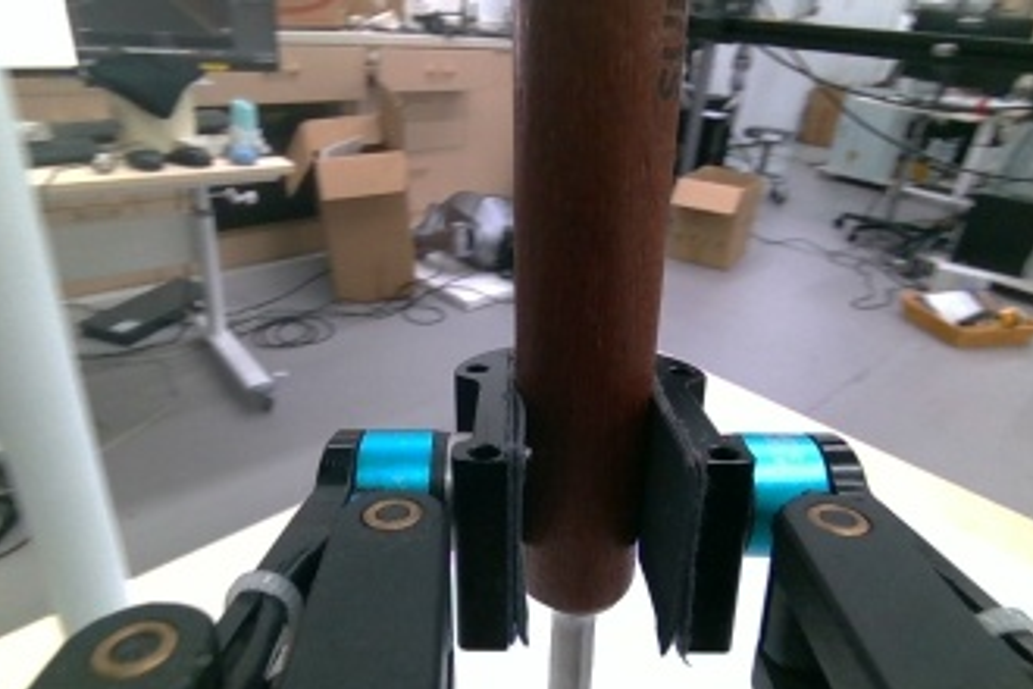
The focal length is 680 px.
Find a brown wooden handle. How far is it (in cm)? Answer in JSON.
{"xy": [596, 48], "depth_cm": 7.5}
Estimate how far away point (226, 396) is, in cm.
183.6
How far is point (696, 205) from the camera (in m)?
2.948
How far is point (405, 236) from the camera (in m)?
2.350
